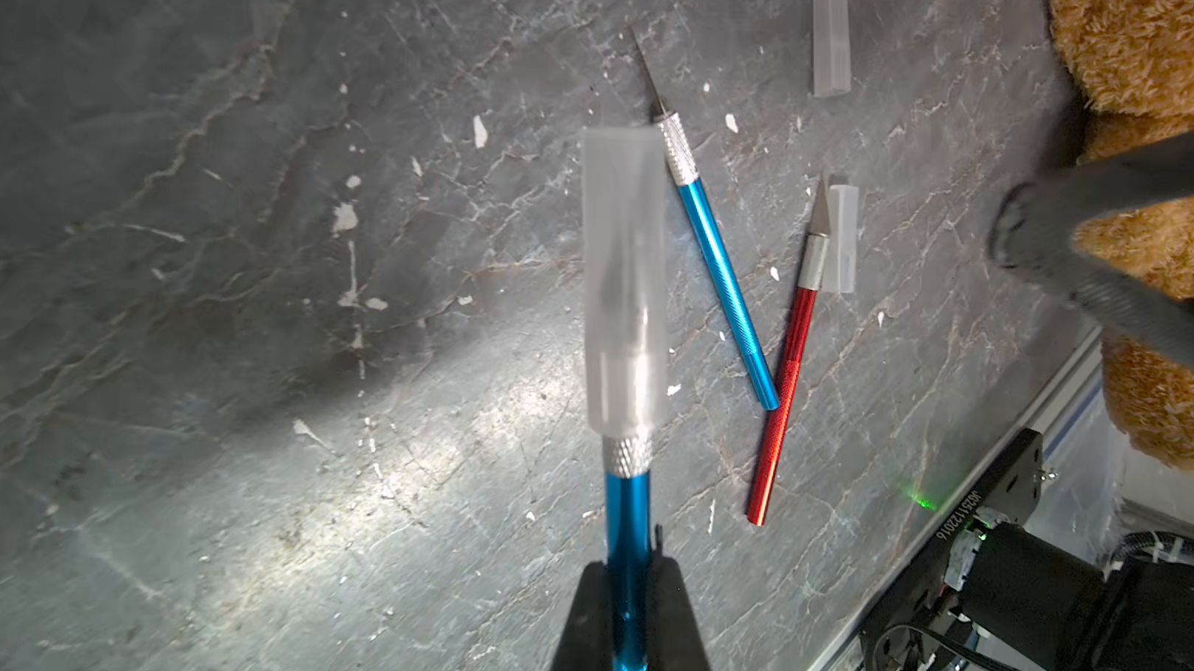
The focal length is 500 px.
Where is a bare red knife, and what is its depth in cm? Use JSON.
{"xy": [817, 245], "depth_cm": 19.3}
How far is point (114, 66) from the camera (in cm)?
9.0
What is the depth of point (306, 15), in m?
0.10
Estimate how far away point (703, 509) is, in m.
0.20
